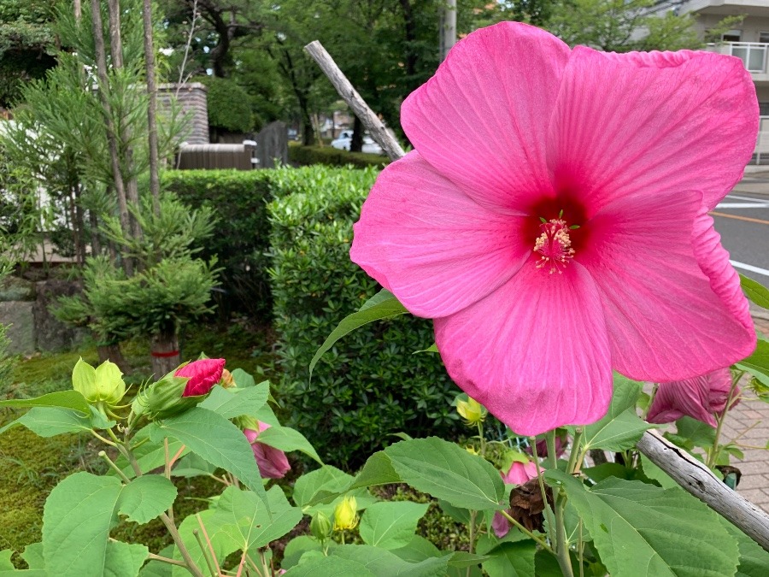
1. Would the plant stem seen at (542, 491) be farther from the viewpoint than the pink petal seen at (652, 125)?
yes
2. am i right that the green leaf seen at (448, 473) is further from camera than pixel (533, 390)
yes
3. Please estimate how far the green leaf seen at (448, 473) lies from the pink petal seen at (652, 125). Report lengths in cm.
33.7 centimetres
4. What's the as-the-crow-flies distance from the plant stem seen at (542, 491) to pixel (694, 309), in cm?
25.9 centimetres
